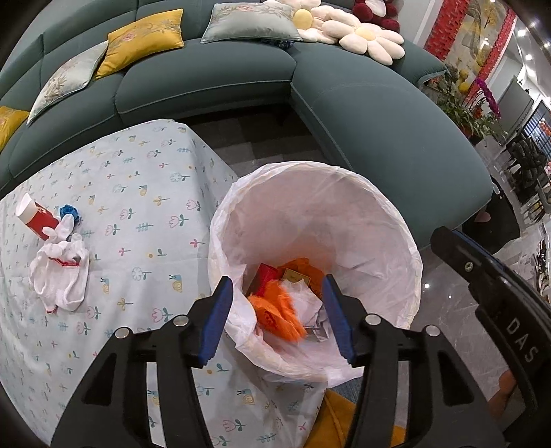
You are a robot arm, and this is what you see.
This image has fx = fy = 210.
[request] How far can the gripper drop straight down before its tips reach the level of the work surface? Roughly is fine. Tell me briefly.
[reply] The fingertips are 8 cm off the work surface.
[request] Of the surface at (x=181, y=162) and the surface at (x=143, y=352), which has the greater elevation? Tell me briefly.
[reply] The one that's higher is the surface at (x=143, y=352).
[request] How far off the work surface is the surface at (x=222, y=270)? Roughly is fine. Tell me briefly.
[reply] The surface at (x=222, y=270) is 3 cm above the work surface.
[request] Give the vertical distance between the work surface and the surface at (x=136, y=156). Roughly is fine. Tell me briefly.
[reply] Relative to the work surface, the height of the surface at (x=136, y=156) is 0 cm.
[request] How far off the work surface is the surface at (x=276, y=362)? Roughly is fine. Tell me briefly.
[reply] Relative to the work surface, the height of the surface at (x=276, y=362) is 3 cm.
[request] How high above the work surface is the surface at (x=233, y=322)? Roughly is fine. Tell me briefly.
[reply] Relative to the work surface, the height of the surface at (x=233, y=322) is 3 cm.
